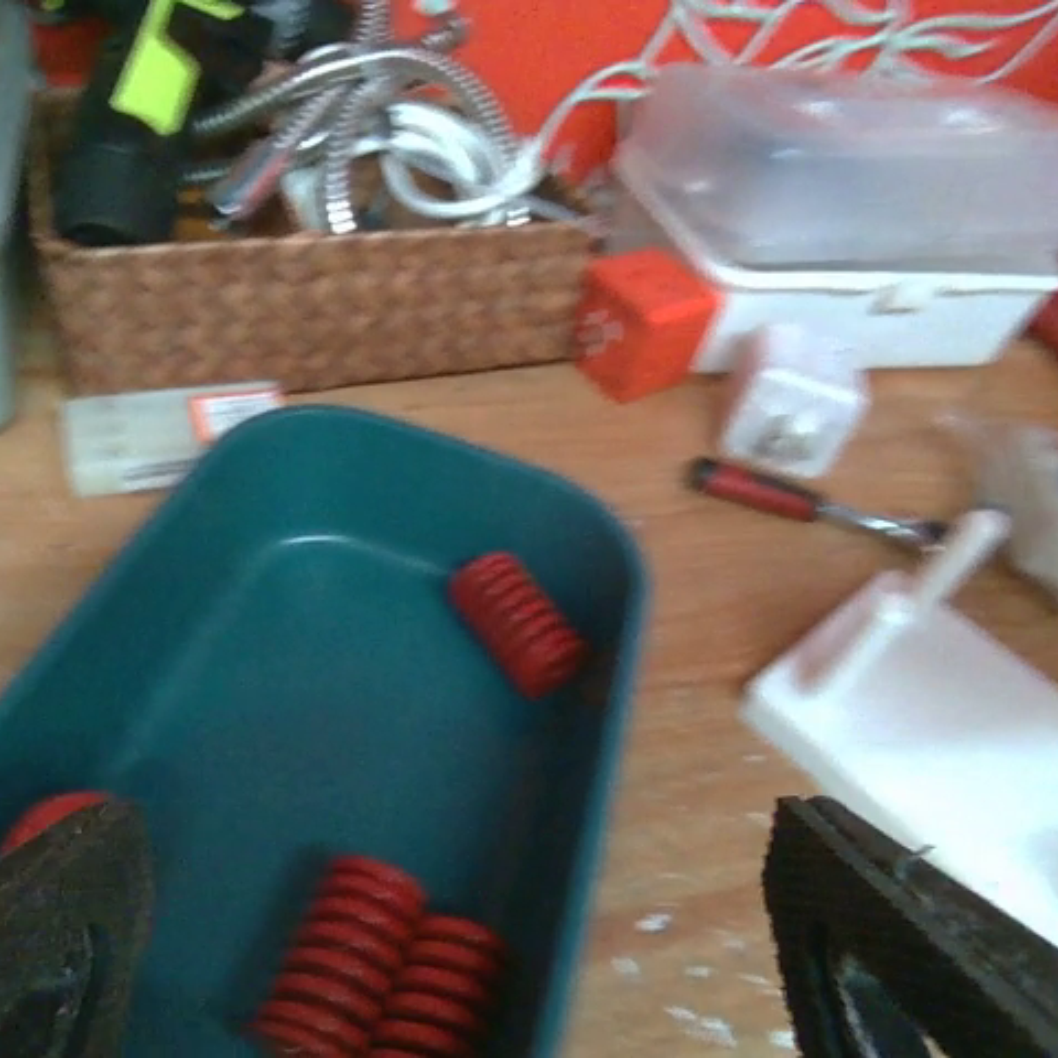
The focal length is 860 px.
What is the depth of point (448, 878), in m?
0.28
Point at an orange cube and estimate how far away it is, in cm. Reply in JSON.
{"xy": [646, 309], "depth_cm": 43.9}
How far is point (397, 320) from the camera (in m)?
0.42
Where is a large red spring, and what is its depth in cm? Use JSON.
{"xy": [534, 644], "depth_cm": 31.7}
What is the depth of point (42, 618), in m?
0.32
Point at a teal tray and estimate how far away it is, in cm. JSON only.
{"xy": [270, 677], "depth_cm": 31.7}
